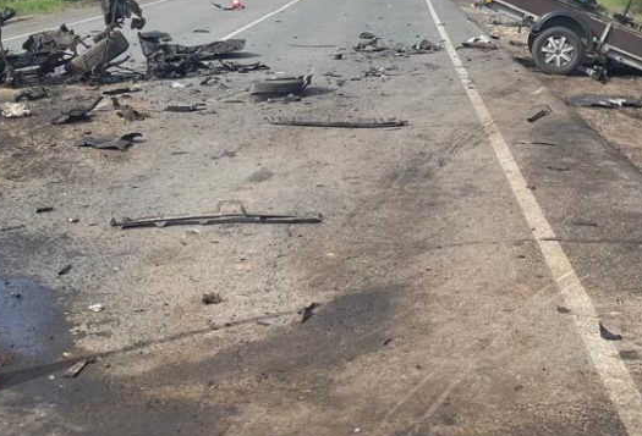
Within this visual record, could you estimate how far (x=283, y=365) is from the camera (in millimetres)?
4451

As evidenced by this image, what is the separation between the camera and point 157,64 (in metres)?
13.7

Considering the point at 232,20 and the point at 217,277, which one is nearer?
the point at 217,277

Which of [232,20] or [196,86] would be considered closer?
[196,86]

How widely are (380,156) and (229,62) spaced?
22.2 ft

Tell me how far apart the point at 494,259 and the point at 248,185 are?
2.51m

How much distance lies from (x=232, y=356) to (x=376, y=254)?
1.67 m

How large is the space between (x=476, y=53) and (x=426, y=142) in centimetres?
811

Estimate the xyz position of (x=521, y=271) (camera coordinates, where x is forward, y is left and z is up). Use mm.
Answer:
(5624, -1113, -293)

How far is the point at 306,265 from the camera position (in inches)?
229

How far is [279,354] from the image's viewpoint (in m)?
4.57

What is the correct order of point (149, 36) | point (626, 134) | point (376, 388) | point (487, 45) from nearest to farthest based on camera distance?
1. point (376, 388)
2. point (626, 134)
3. point (149, 36)
4. point (487, 45)

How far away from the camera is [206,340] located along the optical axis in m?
4.73

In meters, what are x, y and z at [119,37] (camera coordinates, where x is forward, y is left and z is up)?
(12.90, 2.60, 2.33)

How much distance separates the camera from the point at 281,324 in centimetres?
493

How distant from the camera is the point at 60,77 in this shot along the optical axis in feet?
41.9

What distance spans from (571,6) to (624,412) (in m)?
11.1

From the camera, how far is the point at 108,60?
12781 mm

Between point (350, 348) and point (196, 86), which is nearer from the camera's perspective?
point (350, 348)

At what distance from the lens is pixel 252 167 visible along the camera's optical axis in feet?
27.5

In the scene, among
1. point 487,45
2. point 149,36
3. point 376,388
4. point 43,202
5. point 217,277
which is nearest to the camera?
point 376,388

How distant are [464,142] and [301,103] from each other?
9.24 feet

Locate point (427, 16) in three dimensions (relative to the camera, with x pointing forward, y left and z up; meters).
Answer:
(25.16, -2.70, 5.11)
